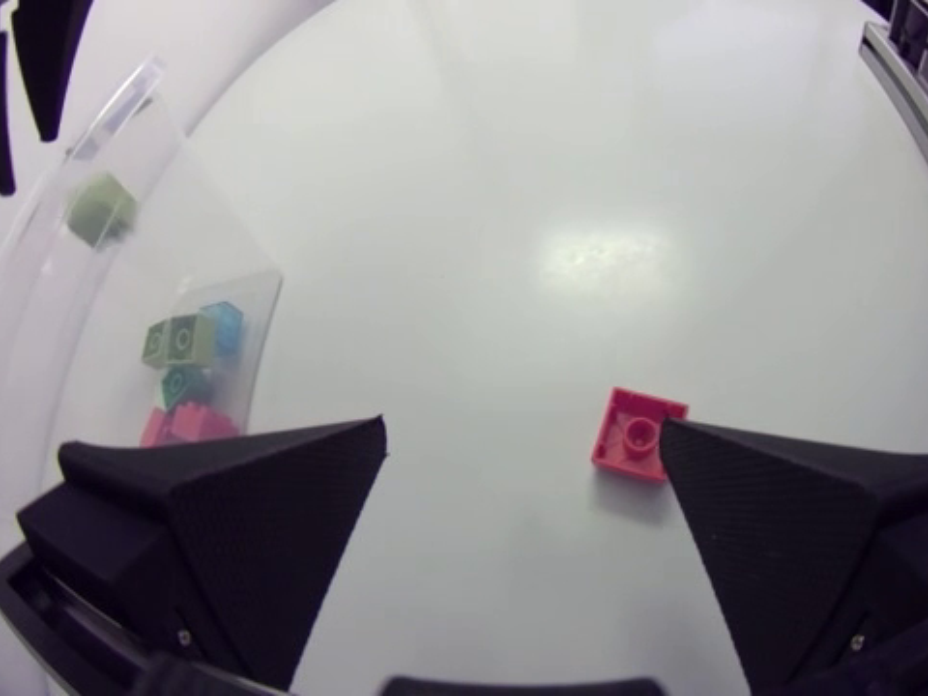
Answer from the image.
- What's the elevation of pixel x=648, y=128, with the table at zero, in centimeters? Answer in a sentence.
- Its height is 0.0 cm.
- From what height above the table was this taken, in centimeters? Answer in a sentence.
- It's 19.2 cm up.
